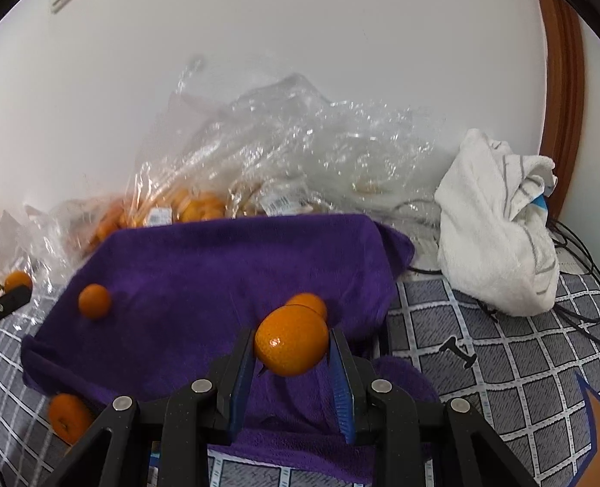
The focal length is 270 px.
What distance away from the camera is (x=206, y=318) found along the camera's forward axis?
21.1 centimetres

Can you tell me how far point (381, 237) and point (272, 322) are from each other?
0.165 metres

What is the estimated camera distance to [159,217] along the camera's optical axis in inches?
12.82

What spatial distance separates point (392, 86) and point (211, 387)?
1.258 feet

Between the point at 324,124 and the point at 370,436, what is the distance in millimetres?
311

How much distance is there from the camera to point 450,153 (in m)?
0.344

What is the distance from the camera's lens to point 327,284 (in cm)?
22.7

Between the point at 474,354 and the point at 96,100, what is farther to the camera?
the point at 96,100

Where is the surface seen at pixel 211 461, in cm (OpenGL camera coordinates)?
(-5.4, -13.4, -11.7)

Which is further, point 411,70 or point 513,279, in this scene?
point 411,70

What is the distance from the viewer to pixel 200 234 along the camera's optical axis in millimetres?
282

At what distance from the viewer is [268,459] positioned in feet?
0.369

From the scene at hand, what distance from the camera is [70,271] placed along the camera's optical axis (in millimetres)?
275

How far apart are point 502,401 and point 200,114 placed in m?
0.450

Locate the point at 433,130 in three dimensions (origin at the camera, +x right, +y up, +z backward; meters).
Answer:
(0.192, 0.168, -0.328)

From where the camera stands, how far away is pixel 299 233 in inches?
10.35

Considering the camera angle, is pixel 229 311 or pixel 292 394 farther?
pixel 229 311

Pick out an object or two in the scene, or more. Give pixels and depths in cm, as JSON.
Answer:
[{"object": "loose fruit", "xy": [94, 301], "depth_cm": 20.7}, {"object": "white cloth", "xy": [498, 241], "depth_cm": 16.3}]
